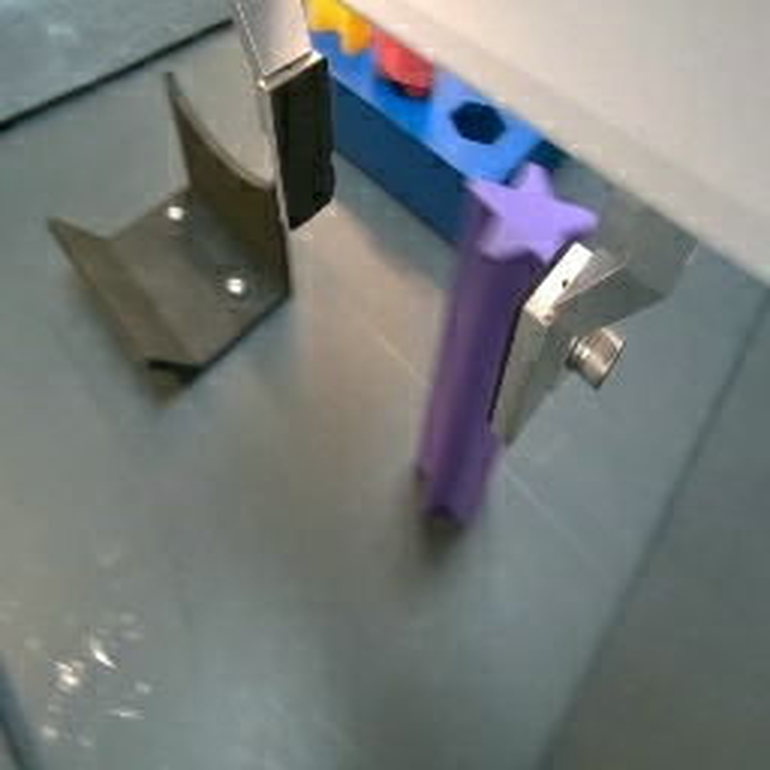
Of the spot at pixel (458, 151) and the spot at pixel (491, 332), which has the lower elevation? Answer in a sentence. The one that's lower is the spot at pixel (458, 151).
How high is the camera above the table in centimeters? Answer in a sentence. The lens's height over the table is 25 centimetres.
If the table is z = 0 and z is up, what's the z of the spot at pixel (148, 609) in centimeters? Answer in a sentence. The spot at pixel (148, 609) is 0 centimetres above the table.
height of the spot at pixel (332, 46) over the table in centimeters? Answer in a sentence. Relative to the table, the height of the spot at pixel (332, 46) is 5 centimetres.
